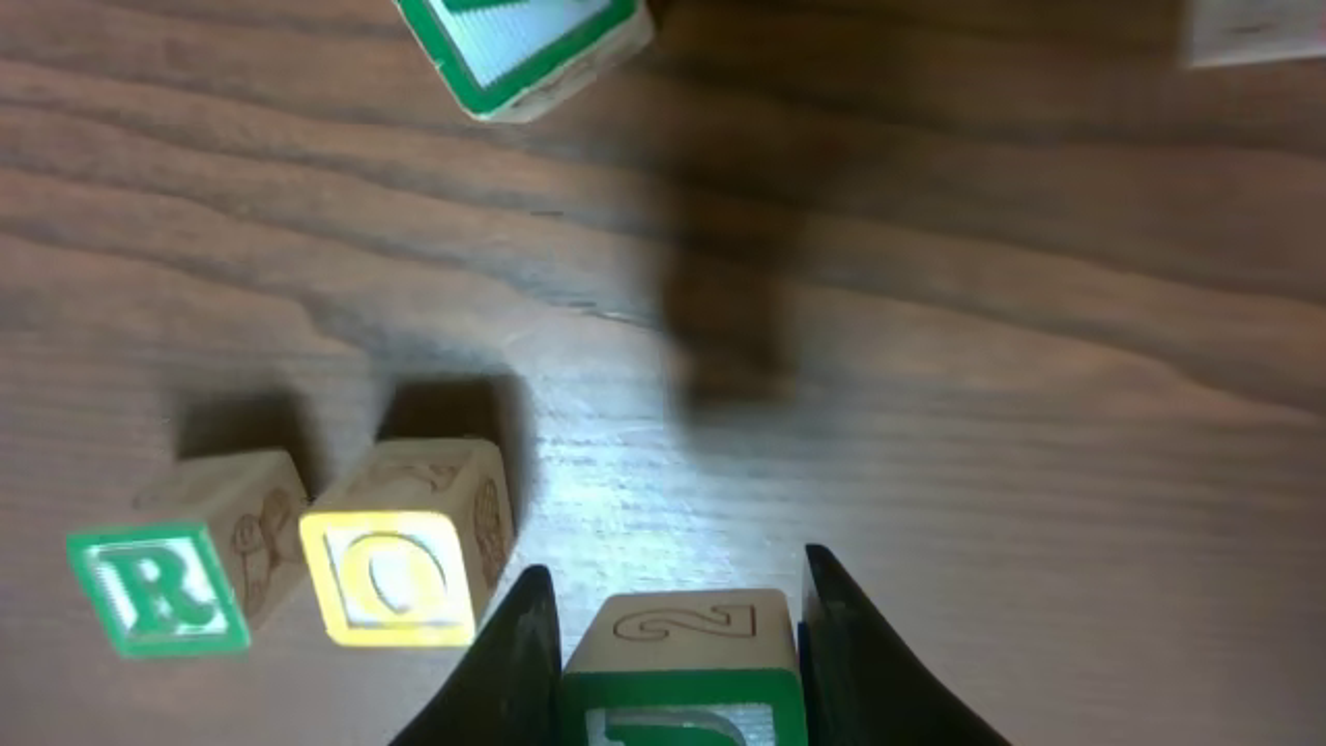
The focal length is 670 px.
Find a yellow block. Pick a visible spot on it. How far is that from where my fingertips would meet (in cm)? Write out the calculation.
Where the fingertips would meet: at (654, 617), depth ≈ 9.5 cm
Yellow block: at (384, 552), depth ≈ 12.4 cm
Forward = object depth - fingertip depth = 12.4 - 9.5 = 2.9 cm
Right of the fingertips ≈ -5.0 cm
Down from the fingertips ≈ -0.1 cm
Total distance = √(forward² + right² + down²) = √(2.9² + (-5.0)² + (-0.1)²) = 5.8 cm
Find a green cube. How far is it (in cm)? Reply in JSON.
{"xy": [519, 50], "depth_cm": 9.3}
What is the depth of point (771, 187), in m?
0.126
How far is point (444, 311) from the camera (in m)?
0.138
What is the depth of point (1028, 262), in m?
0.128
